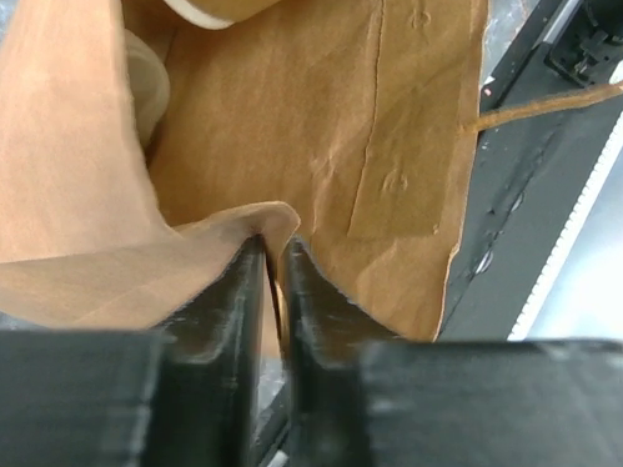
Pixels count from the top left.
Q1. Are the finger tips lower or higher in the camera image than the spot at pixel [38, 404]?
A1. The finger tips are higher in the camera image.

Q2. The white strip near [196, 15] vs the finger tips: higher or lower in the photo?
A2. The white strip near [196, 15] is higher in the photo.

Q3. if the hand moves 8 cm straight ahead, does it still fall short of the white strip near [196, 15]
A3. Yes.

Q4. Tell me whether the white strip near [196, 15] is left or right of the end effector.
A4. Relative to the end effector, the white strip near [196, 15] falls on the left.

